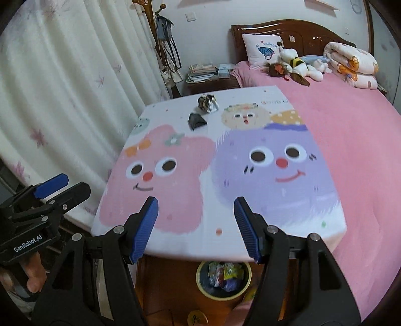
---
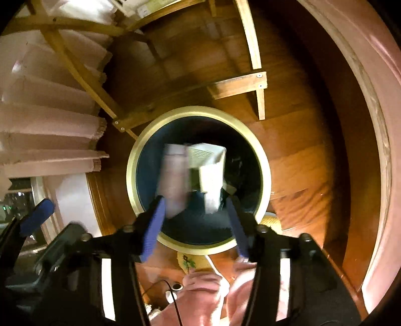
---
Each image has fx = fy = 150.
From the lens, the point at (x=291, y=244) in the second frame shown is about 6 centimetres away.
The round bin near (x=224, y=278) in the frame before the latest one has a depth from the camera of 63 centimetres.
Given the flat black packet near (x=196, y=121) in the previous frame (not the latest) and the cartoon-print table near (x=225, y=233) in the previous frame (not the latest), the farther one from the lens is the flat black packet.
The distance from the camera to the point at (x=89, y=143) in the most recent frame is 49 centimetres.
